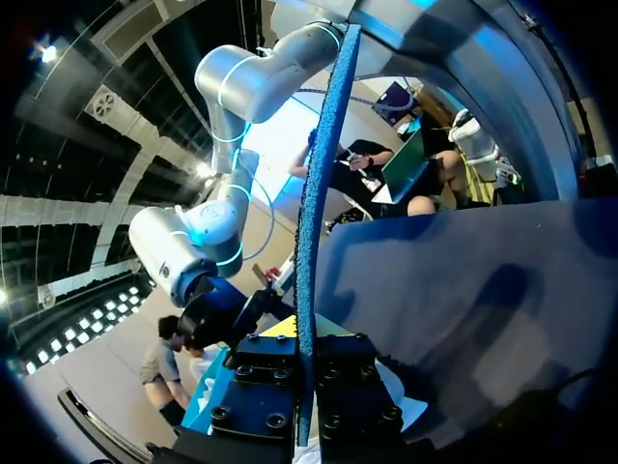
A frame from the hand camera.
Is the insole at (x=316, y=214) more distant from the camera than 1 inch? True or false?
true
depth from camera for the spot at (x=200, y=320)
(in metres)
approximately 0.170 metres
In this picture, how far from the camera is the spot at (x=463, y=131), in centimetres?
approximately 92.5 centimetres
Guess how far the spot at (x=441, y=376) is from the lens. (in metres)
approximately 0.149 metres
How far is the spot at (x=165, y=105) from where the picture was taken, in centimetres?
approximately 307.2 centimetres
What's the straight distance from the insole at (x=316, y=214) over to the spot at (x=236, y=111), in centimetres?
approximately 34.9 centimetres
